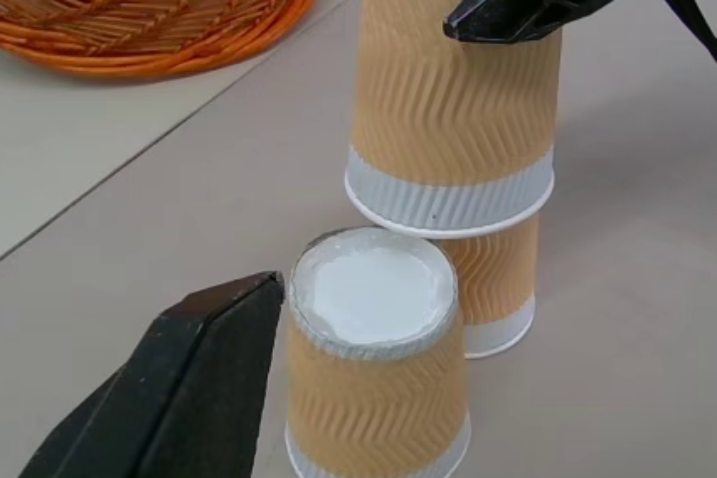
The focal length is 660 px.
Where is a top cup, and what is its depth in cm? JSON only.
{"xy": [451, 155], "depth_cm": 19.3}
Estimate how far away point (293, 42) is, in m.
0.453
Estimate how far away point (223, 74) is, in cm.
41.9
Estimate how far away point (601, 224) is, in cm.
33.8
